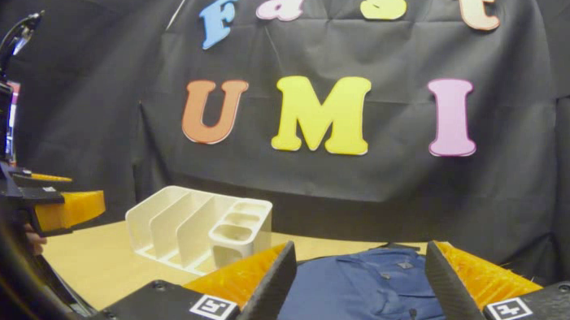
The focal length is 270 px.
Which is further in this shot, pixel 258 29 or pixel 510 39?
pixel 258 29

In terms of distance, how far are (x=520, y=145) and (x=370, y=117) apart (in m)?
0.544

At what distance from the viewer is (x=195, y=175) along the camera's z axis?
3.562 feet

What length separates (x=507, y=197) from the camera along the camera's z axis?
0.654 meters

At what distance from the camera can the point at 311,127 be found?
935mm

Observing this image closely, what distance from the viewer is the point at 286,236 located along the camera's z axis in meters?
0.947

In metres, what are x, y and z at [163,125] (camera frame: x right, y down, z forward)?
(-0.585, -0.172, 1.159)

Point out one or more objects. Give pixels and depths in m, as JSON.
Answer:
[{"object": "bookshelf", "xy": [201, 227], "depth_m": 0.666}, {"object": "schoolbag", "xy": [363, 288], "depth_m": 0.438}]

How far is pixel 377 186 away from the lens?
833 mm

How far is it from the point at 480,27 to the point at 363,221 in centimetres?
96.5

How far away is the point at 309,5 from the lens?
0.999m

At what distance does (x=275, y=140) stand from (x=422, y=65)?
0.624m

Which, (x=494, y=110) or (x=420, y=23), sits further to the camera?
(x=420, y=23)

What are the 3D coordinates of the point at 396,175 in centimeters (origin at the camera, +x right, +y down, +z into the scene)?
(35.8, 6.0, 81.0)

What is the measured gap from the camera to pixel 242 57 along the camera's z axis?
107.5cm

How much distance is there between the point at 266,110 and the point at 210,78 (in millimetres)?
352

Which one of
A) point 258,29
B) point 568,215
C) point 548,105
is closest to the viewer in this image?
point 568,215

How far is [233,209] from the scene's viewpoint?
2.256 feet
